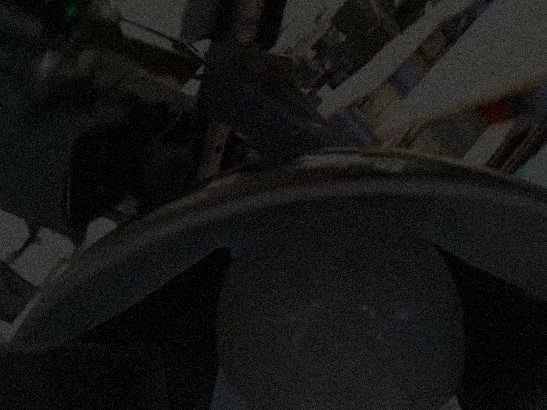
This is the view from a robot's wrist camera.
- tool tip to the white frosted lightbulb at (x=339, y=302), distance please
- 33 millimeters
